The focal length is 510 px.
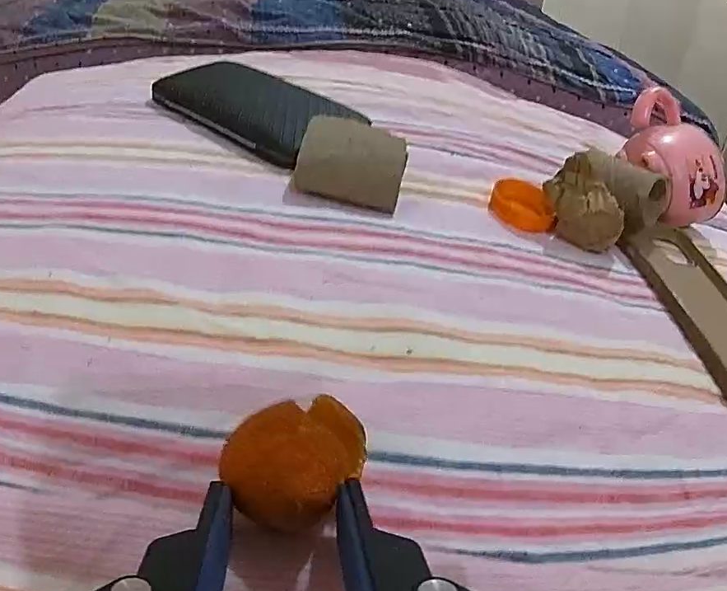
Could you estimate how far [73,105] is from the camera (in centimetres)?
32.6

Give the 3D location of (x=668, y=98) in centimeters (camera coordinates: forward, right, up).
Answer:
(31.7, 23.5, 15.6)

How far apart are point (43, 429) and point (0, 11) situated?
4.091ft

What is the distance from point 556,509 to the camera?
0.475 feet

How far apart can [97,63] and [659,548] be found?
101.1 cm

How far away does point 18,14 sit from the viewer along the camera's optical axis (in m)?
0.81

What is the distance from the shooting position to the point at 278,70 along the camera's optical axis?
0.39 metres

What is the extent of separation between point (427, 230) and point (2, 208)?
0.737 feet

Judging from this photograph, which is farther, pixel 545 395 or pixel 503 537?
pixel 545 395

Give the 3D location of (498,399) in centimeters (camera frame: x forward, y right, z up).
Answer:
(17.6, 4.9, -3.6)

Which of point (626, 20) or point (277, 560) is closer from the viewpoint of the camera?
point (277, 560)

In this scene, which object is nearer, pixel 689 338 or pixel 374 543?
pixel 374 543

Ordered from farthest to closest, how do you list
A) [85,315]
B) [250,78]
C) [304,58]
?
[304,58], [250,78], [85,315]

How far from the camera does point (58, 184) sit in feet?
0.79

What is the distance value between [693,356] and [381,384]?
175 millimetres

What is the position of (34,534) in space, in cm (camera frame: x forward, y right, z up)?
(10.5, -8.8, -6.3)

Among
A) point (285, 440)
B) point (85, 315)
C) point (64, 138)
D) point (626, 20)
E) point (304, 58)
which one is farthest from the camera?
point (626, 20)

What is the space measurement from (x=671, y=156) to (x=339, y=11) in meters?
0.70

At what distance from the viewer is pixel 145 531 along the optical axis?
115 millimetres

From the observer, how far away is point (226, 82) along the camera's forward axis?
339mm

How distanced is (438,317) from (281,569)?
0.392 feet

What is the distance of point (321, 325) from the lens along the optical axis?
0.19 meters

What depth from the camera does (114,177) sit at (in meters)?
0.25
